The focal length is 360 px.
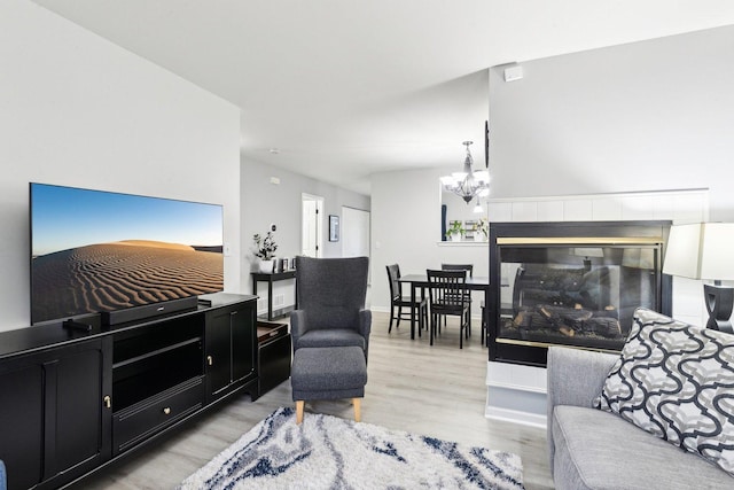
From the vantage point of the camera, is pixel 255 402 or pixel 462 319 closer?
pixel 255 402

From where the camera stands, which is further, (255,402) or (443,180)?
(443,180)

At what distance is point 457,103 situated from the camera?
127 inches

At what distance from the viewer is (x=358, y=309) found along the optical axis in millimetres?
3053

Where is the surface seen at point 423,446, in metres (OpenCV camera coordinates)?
(0.33, 1.17, 2.06)

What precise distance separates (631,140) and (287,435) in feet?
9.37

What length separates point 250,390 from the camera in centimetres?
268

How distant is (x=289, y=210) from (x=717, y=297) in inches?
219

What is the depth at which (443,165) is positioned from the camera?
226 inches

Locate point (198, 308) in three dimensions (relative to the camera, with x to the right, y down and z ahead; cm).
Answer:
(-111, 42, 235)

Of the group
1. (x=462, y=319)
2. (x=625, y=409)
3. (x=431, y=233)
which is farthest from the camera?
(x=431, y=233)

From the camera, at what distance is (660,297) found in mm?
2215

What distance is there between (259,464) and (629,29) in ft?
10.6

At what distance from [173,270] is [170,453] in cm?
107

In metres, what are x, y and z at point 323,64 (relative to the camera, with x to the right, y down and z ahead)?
(-0.31, -1.28, 2.54)

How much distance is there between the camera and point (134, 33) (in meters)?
2.15

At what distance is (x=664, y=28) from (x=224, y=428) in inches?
143

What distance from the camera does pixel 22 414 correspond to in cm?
144

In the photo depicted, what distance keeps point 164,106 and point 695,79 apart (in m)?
3.49

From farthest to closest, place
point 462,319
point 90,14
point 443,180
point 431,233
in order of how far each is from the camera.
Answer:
point 431,233 → point 443,180 → point 462,319 → point 90,14

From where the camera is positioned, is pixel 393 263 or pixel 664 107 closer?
pixel 664 107

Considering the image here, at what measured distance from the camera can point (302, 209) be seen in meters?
6.67

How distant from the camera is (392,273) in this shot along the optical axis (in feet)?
15.8
